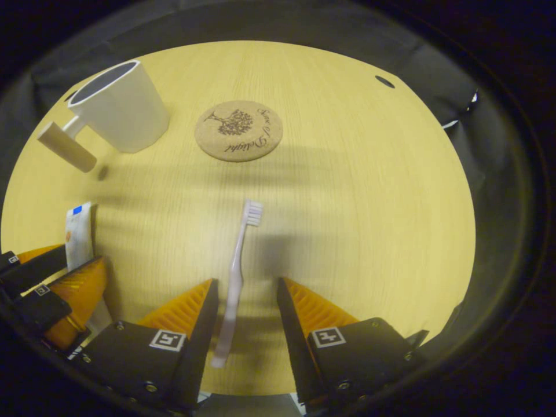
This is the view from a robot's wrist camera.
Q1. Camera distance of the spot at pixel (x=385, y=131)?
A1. About 212 mm from the camera.

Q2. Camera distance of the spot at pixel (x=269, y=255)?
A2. About 145 mm from the camera.

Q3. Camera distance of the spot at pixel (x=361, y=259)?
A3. About 156 mm from the camera.

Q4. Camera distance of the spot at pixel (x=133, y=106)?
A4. About 97 mm from the camera.

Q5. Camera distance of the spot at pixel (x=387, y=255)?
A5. About 162 mm from the camera.

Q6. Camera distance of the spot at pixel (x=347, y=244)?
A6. About 158 mm from the camera.

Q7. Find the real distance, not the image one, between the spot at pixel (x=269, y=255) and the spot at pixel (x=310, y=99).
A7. Estimated: 213 mm.

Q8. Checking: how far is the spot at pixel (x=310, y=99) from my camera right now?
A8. Depth: 205 mm.

